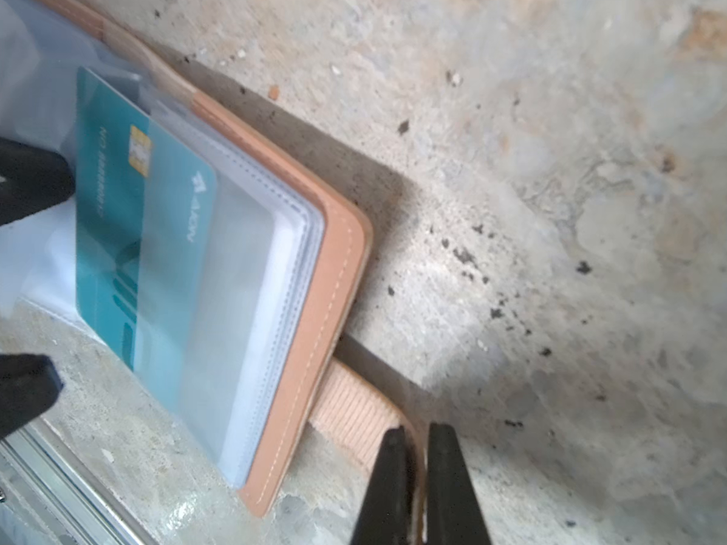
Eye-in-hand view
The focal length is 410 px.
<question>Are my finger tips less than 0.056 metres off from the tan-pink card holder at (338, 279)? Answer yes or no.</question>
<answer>Yes.</answer>
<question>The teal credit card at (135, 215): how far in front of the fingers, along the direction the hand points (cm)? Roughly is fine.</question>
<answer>6 centimetres.</answer>
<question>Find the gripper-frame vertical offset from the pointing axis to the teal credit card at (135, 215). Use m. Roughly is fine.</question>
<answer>Up: 0.03 metres.</answer>
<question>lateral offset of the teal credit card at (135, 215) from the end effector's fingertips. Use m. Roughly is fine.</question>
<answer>Left: 0.09 metres.</answer>
